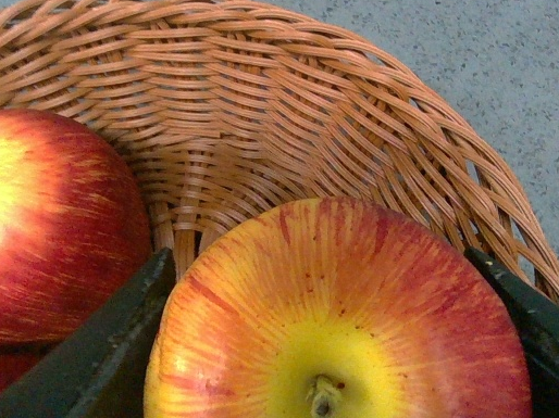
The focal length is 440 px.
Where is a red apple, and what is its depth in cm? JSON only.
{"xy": [359, 300], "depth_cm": 6.7}
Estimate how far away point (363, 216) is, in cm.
7.4
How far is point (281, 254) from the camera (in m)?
0.070
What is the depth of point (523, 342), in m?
0.075
